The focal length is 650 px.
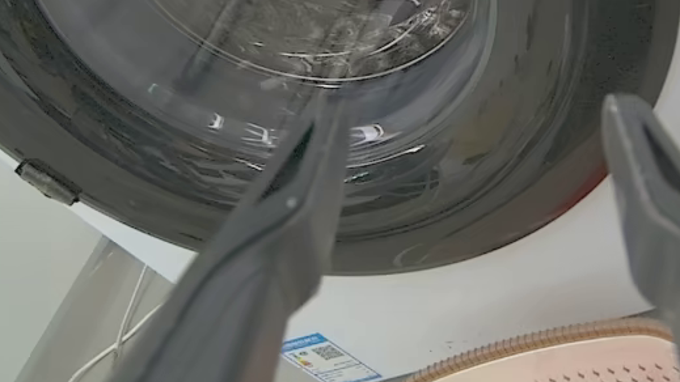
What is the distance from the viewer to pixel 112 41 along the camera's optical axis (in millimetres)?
497

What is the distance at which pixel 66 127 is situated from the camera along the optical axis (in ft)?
1.72

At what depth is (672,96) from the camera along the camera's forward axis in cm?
40.4

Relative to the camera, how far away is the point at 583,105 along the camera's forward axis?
0.38 metres

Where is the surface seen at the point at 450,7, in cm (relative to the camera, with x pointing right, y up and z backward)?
(7.4, 12.6, -43.0)

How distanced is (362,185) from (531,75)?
0.569 feet

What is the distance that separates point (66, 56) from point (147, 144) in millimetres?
86

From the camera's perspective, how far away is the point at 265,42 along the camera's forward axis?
52.2cm

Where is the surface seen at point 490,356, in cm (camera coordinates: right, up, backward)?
(12.3, -13.5, -54.6)

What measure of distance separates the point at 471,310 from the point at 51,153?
38.9 centimetres

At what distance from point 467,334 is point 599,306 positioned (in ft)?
0.46

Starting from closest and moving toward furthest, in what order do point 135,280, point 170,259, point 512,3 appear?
1. point 512,3
2. point 170,259
3. point 135,280

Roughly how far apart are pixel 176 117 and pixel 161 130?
0.01m

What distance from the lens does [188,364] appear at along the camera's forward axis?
79 mm

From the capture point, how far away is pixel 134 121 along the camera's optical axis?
0.52m

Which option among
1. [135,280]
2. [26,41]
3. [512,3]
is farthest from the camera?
[135,280]

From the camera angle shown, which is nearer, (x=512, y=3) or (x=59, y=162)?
(x=512, y=3)

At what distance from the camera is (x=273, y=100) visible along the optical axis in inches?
21.37

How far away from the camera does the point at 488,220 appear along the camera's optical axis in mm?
473

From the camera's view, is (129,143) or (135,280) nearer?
(129,143)

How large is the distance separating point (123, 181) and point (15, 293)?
1020 millimetres

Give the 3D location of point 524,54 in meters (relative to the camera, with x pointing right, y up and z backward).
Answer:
(0.111, 0.082, -0.378)
